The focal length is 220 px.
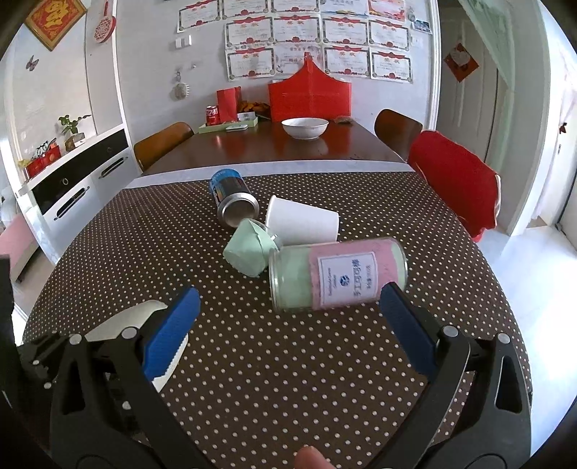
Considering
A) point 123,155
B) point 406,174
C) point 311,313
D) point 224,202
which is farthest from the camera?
point 123,155

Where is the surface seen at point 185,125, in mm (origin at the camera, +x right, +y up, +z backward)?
(-576, 562, -1034)

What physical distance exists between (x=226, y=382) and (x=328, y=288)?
0.14 metres

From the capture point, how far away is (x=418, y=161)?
666 millimetres

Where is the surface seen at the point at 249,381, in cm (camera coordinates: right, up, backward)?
(-4.0, -14.8, -17.2)

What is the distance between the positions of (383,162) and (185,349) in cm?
60.5

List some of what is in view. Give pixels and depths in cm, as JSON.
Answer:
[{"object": "pink-and-green tin", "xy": [339, 274], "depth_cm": 20.1}]

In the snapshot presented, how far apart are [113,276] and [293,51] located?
1.33 meters

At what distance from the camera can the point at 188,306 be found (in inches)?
3.73

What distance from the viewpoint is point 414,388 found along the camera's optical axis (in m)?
0.15

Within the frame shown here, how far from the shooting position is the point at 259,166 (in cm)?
55.5

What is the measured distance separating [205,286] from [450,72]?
2626 millimetres

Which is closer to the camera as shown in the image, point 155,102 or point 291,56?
point 291,56

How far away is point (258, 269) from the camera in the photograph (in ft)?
0.86

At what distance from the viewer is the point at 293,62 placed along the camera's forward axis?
1018mm

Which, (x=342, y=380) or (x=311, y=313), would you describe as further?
(x=311, y=313)

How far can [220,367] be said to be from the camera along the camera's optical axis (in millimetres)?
183

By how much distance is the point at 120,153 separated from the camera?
45.74 inches
